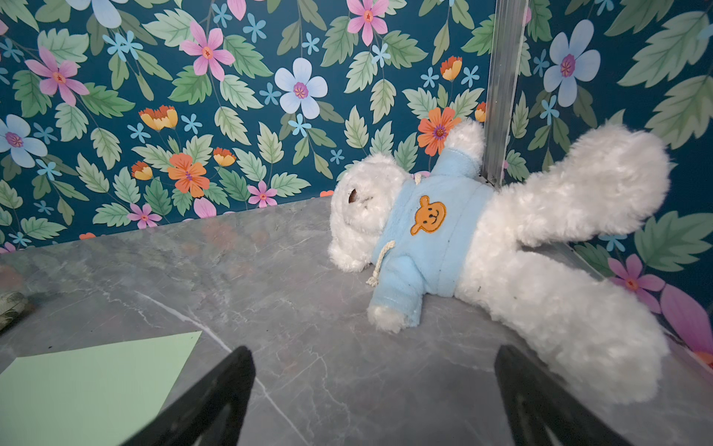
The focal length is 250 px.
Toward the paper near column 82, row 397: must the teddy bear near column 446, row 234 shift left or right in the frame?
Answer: Left.
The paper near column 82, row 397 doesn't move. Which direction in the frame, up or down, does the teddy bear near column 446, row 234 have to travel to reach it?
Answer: Down.
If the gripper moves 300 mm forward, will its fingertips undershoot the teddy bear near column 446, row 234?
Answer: Nope.
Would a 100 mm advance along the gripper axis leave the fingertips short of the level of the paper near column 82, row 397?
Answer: Nope.
